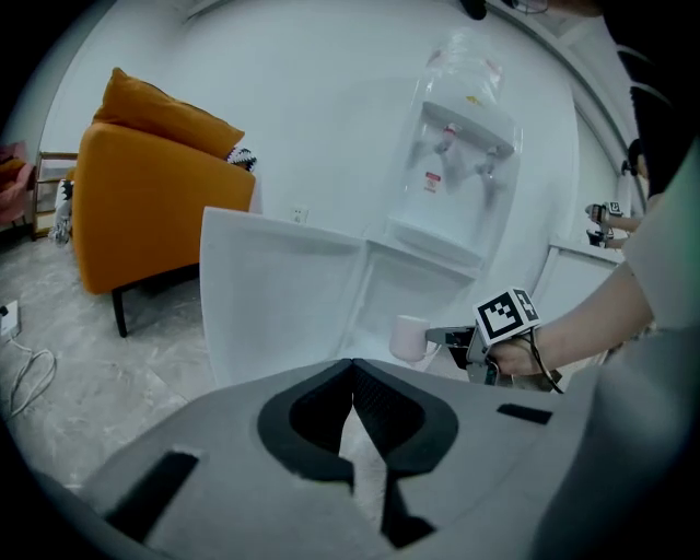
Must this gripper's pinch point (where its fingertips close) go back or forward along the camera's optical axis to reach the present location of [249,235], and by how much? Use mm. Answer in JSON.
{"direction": "forward", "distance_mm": 73}

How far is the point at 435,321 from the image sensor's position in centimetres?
42.4

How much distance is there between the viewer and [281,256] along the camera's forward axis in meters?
0.234

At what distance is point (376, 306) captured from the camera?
43.9cm

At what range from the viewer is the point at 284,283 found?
259 millimetres

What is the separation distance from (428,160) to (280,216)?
0.626m

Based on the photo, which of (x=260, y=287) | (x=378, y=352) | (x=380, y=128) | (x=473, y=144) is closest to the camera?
(x=260, y=287)

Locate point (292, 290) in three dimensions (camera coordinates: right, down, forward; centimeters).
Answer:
(-10.2, 2.0, 27.8)

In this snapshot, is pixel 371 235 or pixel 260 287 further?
pixel 371 235

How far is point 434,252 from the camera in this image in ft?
1.019

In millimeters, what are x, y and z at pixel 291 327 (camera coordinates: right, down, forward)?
(-116, 96, 307)

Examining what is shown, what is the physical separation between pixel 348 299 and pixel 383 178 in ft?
1.698

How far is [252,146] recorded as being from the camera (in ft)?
1.964

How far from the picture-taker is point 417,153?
0.294 metres

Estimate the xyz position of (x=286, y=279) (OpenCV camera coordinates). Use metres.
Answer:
(-0.105, 0.001, 0.258)

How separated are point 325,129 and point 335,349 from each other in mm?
850

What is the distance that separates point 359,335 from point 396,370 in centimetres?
40.3

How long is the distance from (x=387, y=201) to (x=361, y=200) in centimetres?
36.4

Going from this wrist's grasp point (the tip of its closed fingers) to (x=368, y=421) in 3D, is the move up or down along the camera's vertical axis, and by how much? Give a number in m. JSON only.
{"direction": "down", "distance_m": 0.033}

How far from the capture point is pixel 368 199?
630 millimetres

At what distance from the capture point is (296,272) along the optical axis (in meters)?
0.271

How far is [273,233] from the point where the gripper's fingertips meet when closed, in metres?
0.188

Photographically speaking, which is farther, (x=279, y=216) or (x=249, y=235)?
(x=279, y=216)

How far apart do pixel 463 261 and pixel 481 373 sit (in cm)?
21.9

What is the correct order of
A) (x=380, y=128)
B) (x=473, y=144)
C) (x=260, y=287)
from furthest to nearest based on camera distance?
(x=380, y=128) > (x=473, y=144) > (x=260, y=287)

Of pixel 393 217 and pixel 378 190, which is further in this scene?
pixel 378 190

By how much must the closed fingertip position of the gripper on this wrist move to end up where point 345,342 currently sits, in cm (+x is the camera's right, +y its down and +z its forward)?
(-2.4, 13.2, 34.7)
